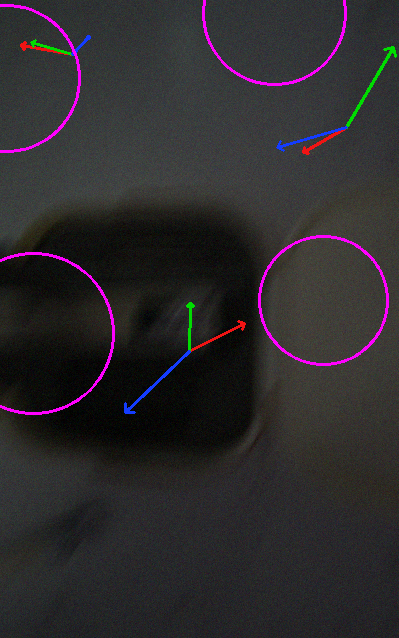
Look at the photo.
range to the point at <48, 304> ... 9.1 cm
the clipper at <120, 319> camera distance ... 8.4 cm
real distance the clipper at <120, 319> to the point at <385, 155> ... 12.8 cm
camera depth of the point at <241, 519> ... 10.5 cm
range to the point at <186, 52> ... 12.3 cm
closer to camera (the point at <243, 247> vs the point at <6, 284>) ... the point at <6, 284>
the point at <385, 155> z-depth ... 10.4 cm
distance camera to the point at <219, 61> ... 11.9 cm
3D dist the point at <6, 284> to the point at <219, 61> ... 14.3 cm
